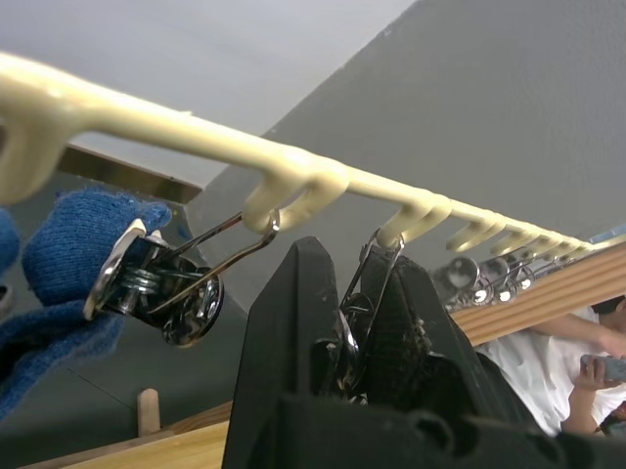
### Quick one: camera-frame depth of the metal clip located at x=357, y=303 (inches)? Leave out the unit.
3

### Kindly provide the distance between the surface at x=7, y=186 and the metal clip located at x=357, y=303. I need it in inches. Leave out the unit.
3

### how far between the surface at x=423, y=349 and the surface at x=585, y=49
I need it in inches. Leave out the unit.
31

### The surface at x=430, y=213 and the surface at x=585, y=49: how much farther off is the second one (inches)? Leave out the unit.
21

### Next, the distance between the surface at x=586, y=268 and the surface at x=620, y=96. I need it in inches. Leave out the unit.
15

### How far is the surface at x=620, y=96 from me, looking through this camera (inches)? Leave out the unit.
23

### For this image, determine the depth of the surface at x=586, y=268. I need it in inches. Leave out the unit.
16

